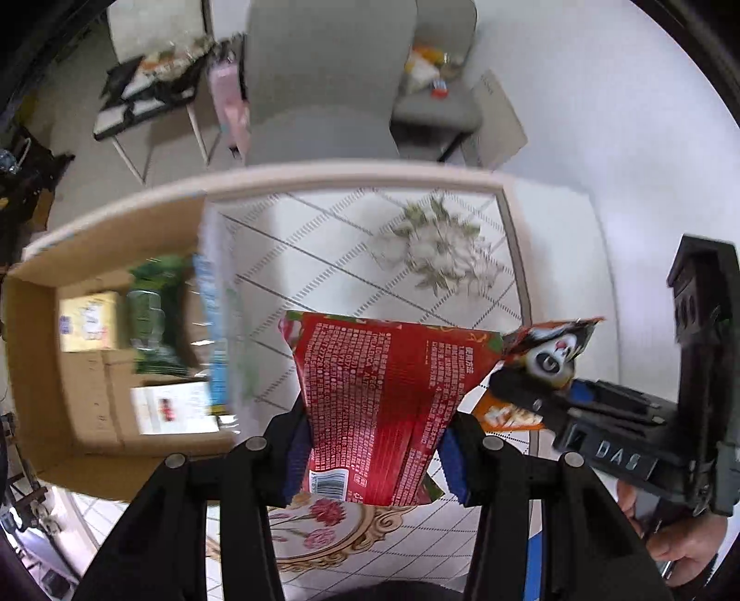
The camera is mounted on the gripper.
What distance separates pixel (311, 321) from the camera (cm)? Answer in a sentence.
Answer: From the viewpoint of this photo, pixel (311, 321) is 10.0cm away.
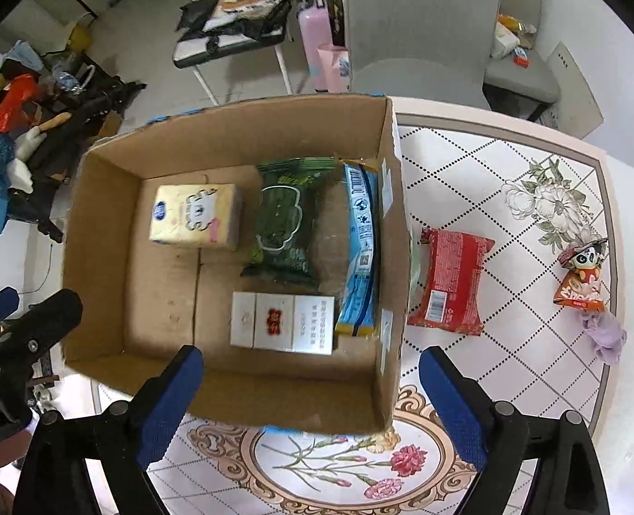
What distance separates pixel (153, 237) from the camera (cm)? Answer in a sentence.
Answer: From the viewpoint of this photo, pixel (153, 237) is 27.1cm away.
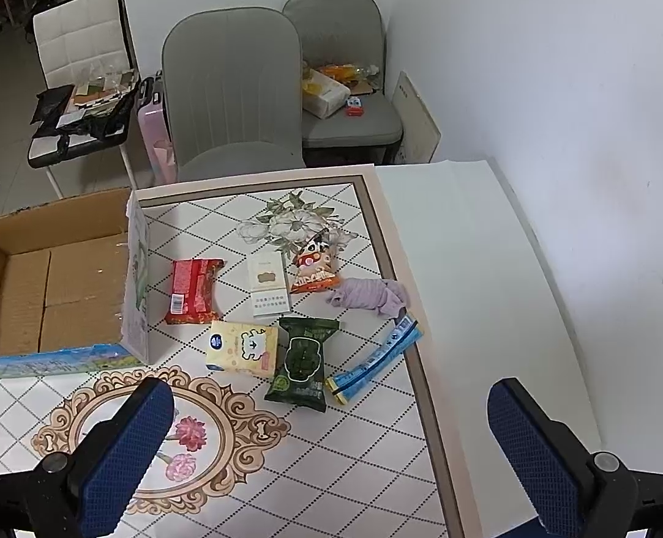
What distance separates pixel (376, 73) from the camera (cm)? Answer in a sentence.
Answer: From the viewpoint of this photo, pixel (376, 73) is 135.1cm away.
